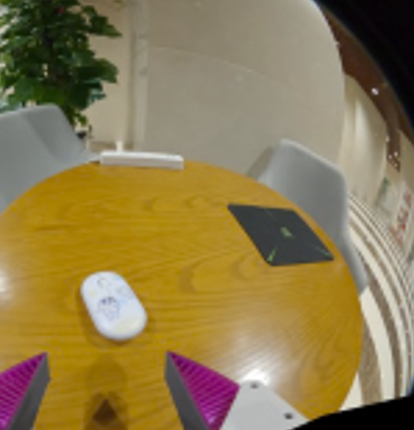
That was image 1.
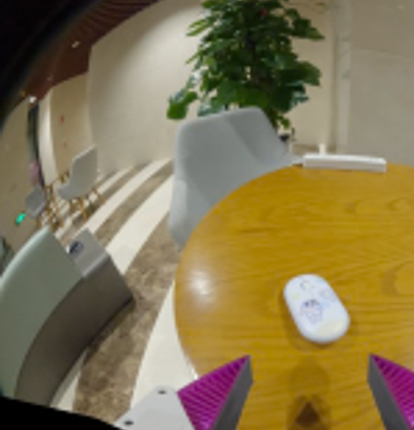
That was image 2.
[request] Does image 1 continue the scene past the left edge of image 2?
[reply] no
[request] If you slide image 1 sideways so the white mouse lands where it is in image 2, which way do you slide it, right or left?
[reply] right
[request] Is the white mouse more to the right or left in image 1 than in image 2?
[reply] left
